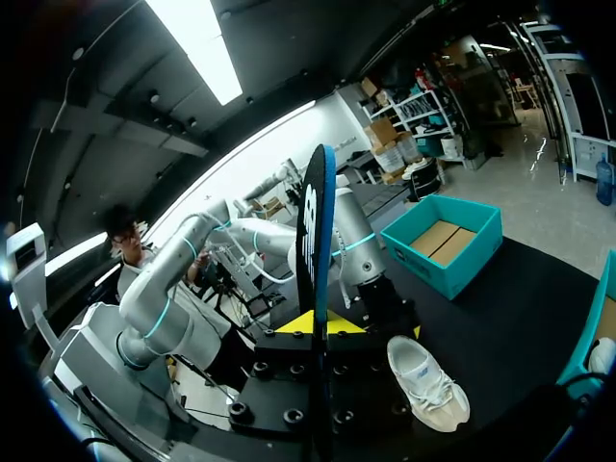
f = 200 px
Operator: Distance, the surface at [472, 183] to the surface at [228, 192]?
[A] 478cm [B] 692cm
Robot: A
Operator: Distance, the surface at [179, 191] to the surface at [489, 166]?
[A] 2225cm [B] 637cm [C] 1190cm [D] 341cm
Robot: B
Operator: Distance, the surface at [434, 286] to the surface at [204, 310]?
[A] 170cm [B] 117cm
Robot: B
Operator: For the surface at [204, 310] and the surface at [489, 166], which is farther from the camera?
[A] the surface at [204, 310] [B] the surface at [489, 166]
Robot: B
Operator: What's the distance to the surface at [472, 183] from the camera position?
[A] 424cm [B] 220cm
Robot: B
